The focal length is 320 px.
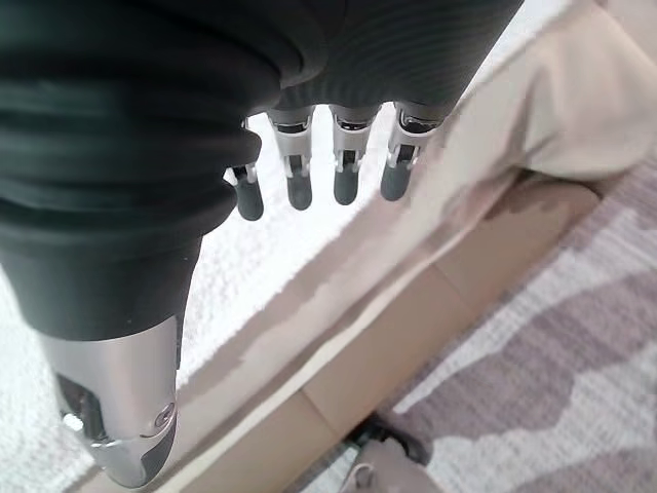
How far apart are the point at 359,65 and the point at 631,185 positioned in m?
0.820

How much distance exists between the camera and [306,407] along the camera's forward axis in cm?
36.2

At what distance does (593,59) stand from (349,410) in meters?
0.432

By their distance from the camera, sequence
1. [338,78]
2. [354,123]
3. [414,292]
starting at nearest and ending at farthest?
[338,78], [354,123], [414,292]

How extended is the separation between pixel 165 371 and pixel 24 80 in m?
0.055

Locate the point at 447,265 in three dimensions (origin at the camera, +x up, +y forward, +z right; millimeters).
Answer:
(-3, 382, 154)

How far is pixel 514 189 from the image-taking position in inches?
15.72

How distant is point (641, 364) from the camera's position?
54.6 centimetres

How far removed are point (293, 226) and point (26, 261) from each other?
0.610ft

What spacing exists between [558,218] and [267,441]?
43.1cm

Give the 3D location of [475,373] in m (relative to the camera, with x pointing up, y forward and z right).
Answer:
(-0.194, 0.577, 0.282)

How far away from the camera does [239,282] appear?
0.229m

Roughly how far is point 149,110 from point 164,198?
13 mm

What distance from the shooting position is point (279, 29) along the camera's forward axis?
55 mm

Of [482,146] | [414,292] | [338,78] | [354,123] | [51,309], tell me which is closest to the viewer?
[51,309]

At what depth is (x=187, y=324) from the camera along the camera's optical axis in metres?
0.228

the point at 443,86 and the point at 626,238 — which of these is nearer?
the point at 443,86

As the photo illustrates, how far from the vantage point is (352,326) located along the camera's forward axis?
0.340 meters

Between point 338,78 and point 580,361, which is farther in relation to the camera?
point 580,361

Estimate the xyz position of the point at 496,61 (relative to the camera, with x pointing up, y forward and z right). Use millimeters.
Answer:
(145, 235, 130)

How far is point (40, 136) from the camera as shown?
0.041m

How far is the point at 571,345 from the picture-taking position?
0.570 m

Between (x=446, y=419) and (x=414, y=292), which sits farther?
(x=446, y=419)
